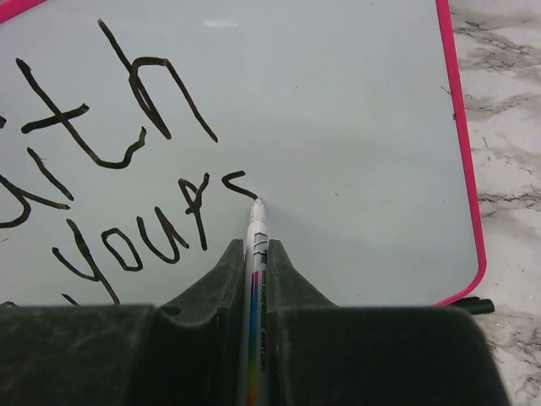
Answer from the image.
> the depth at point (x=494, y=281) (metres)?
0.268 m
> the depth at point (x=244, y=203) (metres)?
0.189 m
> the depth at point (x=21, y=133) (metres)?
0.157 m
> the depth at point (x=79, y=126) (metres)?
0.159 m
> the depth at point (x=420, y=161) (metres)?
0.195 m
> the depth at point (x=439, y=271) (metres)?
0.234 m
